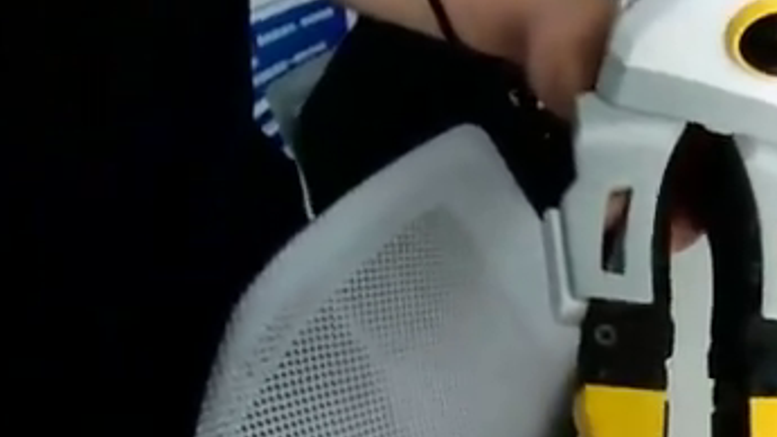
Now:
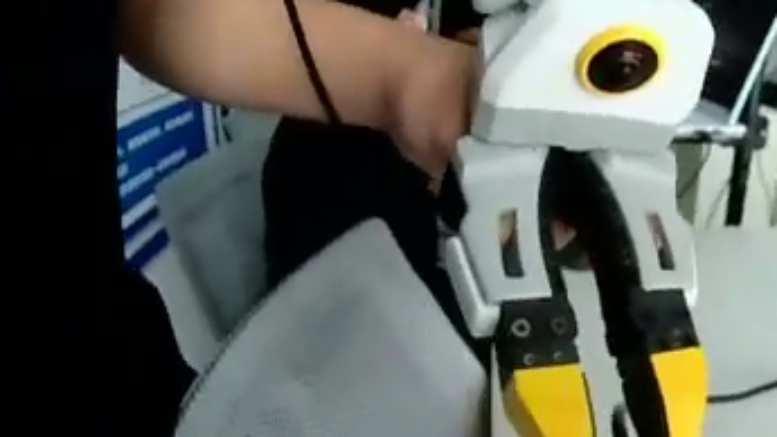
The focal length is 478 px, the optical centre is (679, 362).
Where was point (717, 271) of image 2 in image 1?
out of view
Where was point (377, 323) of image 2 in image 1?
[458, 246]
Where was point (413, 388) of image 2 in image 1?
[495, 325]
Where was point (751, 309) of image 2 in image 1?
out of view
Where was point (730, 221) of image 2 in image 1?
out of view
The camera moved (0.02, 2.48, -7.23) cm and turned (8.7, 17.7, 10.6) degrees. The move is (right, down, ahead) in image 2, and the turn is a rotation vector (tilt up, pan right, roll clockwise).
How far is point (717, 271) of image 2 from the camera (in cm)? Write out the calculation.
Same point in image 1: out of view, so can't triangulate
Depth by eye ~ 56.4 cm
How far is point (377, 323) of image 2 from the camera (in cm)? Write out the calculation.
Same point in image 1: (458, 246)
Lens distortion: too large to triangulate
Depth by eye ~ 27.2 cm
